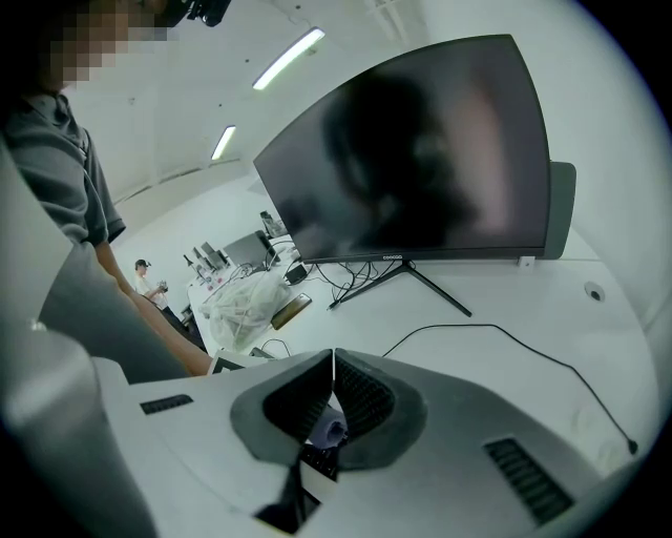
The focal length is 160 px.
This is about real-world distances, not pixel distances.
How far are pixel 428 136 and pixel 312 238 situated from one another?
0.353 meters

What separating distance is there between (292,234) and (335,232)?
0.534ft

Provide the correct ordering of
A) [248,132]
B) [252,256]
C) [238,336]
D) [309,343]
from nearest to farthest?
[309,343] → [238,336] → [252,256] → [248,132]

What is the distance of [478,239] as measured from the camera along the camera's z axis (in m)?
0.221

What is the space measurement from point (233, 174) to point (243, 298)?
4.455 metres

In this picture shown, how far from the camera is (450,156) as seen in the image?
0.578 ft

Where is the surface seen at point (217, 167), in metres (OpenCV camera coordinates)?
(-2.992, -2.574, 3.025)

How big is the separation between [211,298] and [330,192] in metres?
0.532

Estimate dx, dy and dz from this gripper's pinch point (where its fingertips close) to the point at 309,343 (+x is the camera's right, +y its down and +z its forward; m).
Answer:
(-0.064, 0.136, 0.278)

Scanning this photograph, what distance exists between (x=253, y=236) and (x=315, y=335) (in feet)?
2.385

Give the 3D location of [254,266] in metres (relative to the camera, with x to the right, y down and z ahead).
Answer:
(-0.607, -0.024, 1.096)

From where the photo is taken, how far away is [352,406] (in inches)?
3.24

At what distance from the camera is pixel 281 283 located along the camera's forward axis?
22.98 inches

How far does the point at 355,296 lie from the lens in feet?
1.489

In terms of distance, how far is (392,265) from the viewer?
1.568 ft

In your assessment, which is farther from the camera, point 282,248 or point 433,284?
point 282,248

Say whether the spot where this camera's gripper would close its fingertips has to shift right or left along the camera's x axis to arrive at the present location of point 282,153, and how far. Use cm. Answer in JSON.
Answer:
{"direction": "left", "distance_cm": 12.0}

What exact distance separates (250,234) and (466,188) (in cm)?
98.1

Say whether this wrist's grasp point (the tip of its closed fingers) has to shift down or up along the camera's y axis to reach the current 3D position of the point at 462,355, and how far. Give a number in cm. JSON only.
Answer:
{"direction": "down", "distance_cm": 9.6}

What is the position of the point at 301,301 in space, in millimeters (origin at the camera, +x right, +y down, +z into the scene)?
(-121, 109, 537)

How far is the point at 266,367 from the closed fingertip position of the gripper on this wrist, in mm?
44

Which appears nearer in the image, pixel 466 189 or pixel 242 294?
pixel 466 189

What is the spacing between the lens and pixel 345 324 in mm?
387

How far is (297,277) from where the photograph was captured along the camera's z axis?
2.203 ft

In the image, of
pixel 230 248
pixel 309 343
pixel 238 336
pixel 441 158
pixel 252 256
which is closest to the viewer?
pixel 441 158

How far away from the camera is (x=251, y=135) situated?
279.0 centimetres
